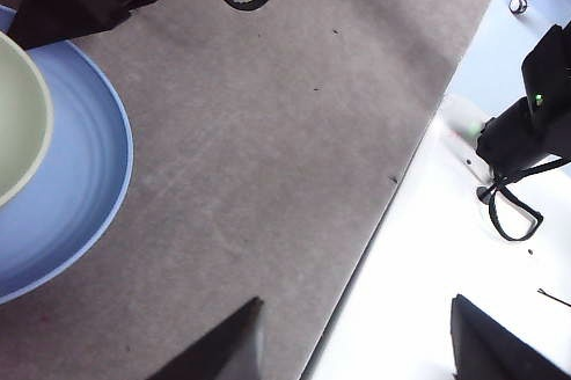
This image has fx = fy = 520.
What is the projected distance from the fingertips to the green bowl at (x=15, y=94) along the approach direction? 19.6 centimetres
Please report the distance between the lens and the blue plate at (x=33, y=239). 30.1 centimetres
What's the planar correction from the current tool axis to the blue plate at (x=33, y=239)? 18.7 centimetres to the left, 6.3 centimetres down
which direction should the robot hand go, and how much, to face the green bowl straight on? 19.8 centimetres to the left, 1.4 centimetres up
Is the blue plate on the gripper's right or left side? left
